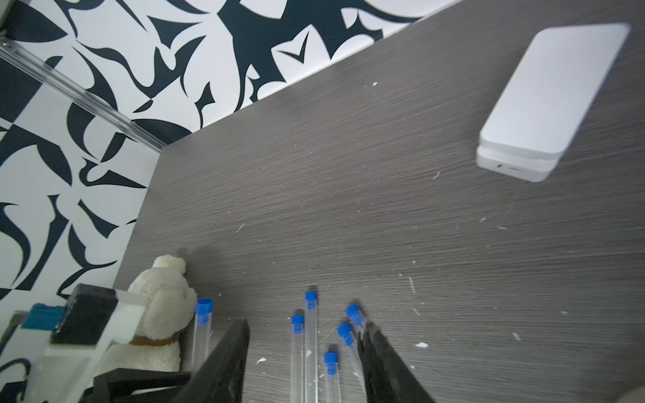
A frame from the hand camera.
Expressed in the hand's own frame, the displacement to the cream plush dog at [151, 351] is 24.5 cm left, 25.4 cm down and 14.8 cm forward.
Looking through the wrist camera, the vertical separation between the gripper's forward line and the blue stopper at [346, 334] is 16.1 cm down.
The side-to-side move that centers the gripper on the blue stopper at [346, 334] is 4.0 cm right.
